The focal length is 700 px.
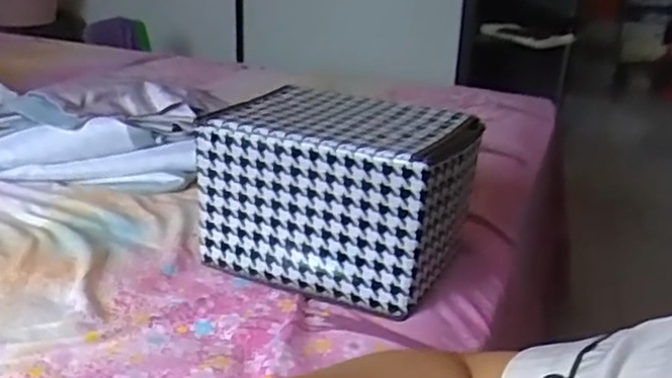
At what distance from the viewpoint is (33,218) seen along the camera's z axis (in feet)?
2.950

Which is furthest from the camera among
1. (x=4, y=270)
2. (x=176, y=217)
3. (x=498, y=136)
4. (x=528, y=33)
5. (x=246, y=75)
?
(x=528, y=33)

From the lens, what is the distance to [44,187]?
0.999m

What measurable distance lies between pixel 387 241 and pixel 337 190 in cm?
7.2

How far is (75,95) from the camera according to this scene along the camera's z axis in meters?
1.072

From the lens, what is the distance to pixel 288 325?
66.5cm

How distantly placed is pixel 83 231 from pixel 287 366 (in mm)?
378

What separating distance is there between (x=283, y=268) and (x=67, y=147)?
18.08 inches

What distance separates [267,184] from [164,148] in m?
0.365

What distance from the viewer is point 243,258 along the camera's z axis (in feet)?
2.512

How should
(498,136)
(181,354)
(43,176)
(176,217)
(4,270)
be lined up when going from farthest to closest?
(498,136) → (43,176) → (176,217) → (4,270) → (181,354)

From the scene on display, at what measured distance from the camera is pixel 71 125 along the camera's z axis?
102.4cm

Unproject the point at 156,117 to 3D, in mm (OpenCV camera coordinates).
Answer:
(-289, -115, 1118)

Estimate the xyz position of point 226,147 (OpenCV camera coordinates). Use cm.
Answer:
(-11.9, -4.6, 75.4)

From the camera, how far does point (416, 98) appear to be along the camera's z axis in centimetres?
168.4

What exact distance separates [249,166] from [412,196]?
18.7 cm

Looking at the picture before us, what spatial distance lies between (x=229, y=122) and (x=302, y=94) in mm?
152

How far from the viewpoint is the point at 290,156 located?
2.379 ft

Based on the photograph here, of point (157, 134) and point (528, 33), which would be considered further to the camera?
point (528, 33)

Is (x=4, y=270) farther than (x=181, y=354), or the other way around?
(x=4, y=270)

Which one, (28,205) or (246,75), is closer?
(28,205)

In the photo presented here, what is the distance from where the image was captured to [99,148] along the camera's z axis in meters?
1.026

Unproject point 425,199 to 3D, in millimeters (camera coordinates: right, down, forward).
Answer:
(87, 10, 672)
